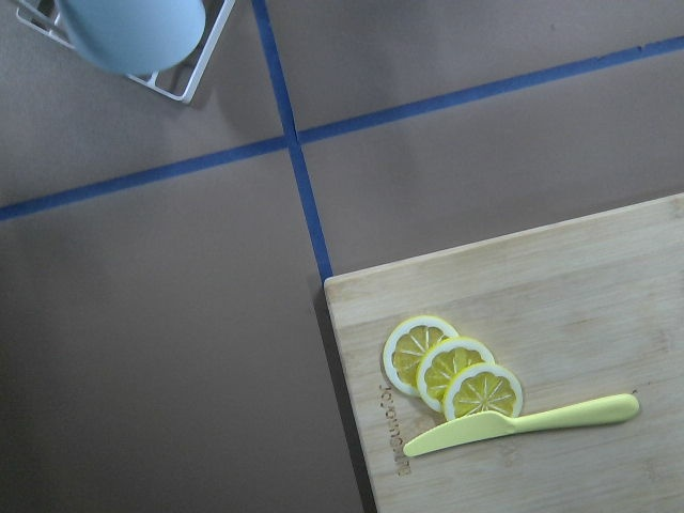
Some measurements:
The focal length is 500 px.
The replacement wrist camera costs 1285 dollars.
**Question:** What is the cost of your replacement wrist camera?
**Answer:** 1285 dollars

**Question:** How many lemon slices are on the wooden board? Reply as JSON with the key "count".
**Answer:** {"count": 3}

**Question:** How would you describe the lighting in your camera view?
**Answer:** The lighting is dim, with the lower left of the view especially dark.

**Question:** Can you tell how far the lemon slices at (451, 372) is from the camera? No need to be exact. Tell me briefly.
**Answer:** 37 centimeters, roughly.

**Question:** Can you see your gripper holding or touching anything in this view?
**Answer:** No, nothing visible

